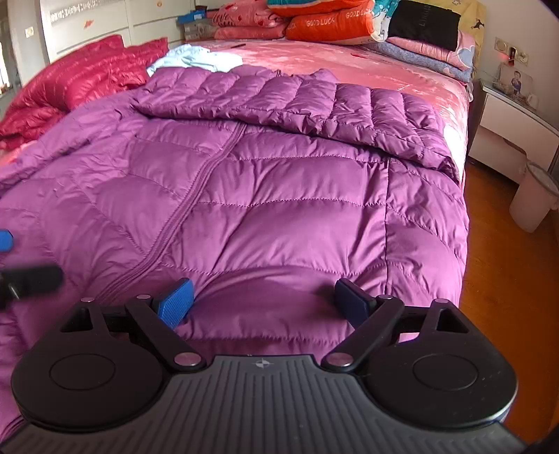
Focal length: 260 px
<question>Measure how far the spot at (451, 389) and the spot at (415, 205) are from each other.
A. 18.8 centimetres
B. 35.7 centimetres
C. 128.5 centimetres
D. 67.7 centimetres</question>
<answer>A. 18.8 centimetres</answer>
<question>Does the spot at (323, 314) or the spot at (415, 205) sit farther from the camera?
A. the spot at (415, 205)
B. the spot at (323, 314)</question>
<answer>A. the spot at (415, 205)</answer>
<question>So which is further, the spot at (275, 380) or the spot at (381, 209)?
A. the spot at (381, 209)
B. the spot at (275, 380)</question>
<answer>A. the spot at (381, 209)</answer>
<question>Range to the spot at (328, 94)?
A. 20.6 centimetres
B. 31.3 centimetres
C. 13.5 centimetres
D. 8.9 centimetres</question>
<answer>B. 31.3 centimetres</answer>
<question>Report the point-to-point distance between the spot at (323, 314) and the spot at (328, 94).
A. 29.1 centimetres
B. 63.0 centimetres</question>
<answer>A. 29.1 centimetres</answer>
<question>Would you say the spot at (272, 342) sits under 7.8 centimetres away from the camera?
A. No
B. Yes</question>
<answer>A. No</answer>
